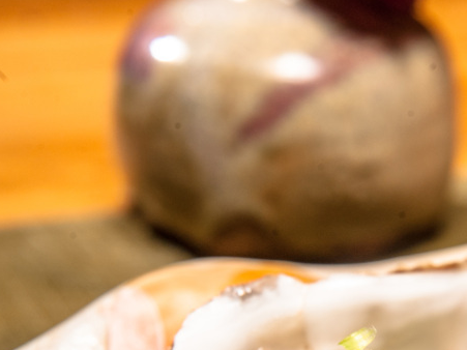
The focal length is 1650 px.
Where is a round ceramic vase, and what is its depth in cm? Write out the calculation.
Location: (286, 120)
Edges: (119, 93), (453, 148)
Size in pixels = √((453 - 119)² + (148 - 93)²) = 338 px
True size ≈ 8.9 cm
Depth = focal length × true size / size in pixels = 1650 × 8.9 / 338 = 43.4 cm
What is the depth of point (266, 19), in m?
0.43
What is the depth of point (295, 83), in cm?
42.1
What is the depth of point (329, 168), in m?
0.43
